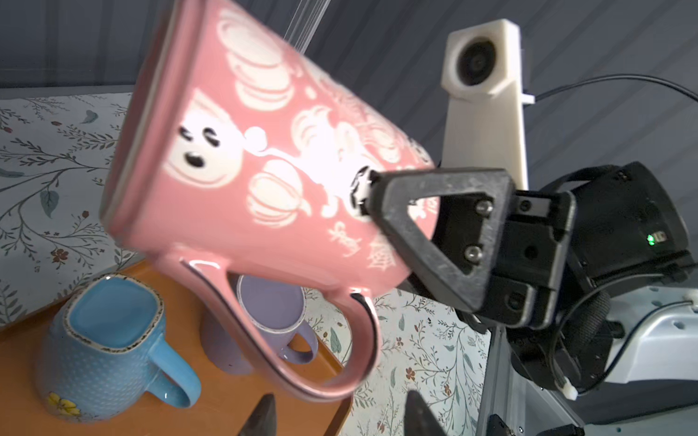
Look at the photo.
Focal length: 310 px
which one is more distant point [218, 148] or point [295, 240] Point [295, 240]
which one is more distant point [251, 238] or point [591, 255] Point [591, 255]
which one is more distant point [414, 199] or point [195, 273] Point [414, 199]
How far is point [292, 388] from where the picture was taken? Approximately 4.2 inches
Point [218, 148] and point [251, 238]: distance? Approximately 1.1 inches
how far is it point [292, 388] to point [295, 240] Approximately 1.9 inches
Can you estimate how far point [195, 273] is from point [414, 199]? Approximately 3.2 inches
